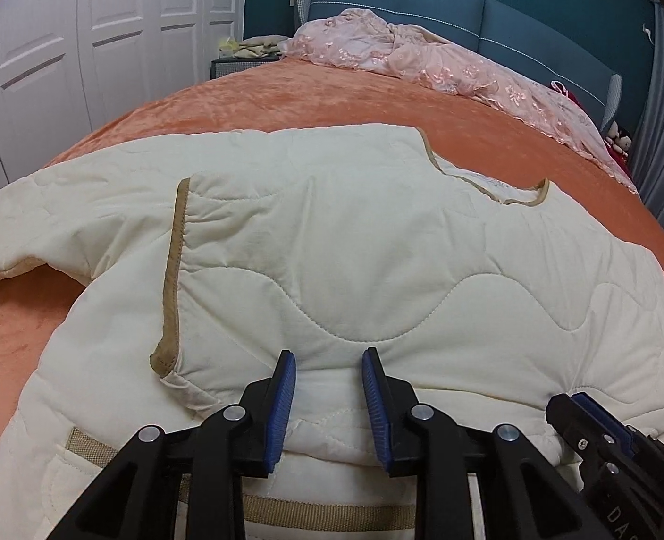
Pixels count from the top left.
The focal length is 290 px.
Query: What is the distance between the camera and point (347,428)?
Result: About 8.9 centimeters.
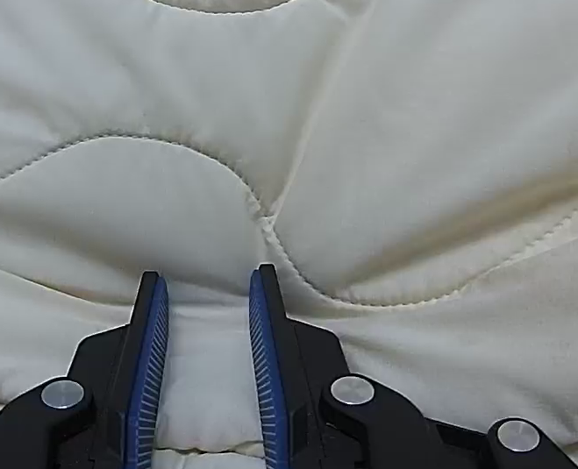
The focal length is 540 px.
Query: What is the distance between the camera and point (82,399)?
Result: About 7.6 centimeters.
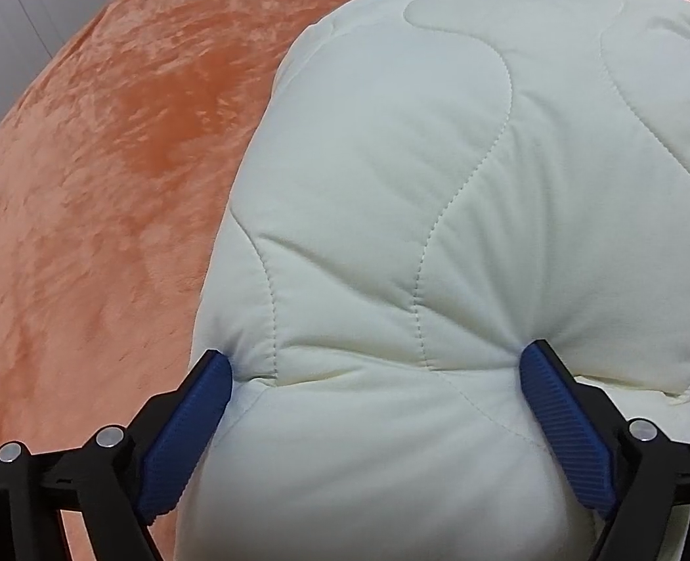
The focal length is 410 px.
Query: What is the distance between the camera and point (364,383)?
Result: About 10.3 centimeters.
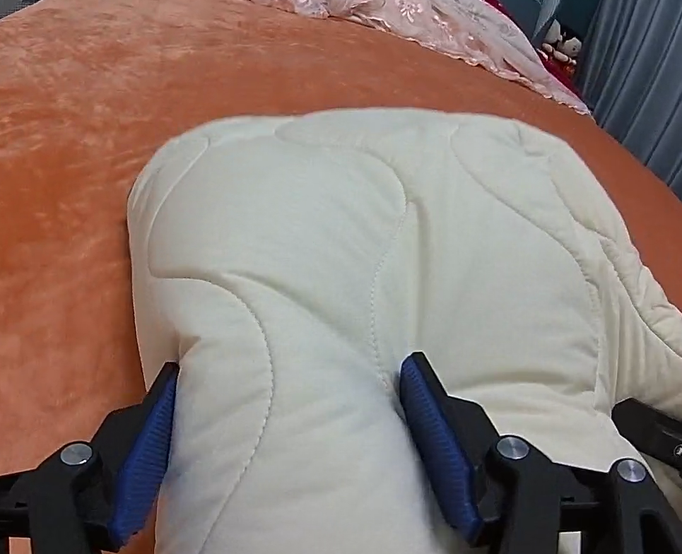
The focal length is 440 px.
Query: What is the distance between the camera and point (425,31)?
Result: About 114.7 centimeters.
